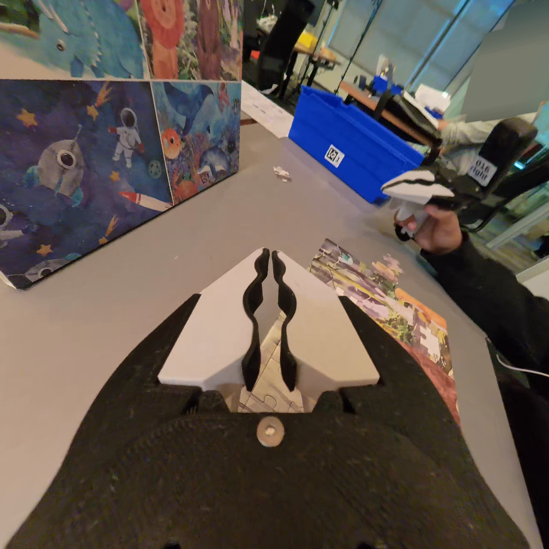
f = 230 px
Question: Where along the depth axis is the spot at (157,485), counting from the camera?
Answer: 4.3 cm

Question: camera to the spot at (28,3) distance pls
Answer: 11.7 cm

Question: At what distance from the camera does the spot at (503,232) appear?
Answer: 308.1 cm

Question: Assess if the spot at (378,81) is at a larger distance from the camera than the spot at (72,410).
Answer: yep

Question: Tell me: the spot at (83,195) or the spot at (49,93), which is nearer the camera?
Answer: the spot at (49,93)

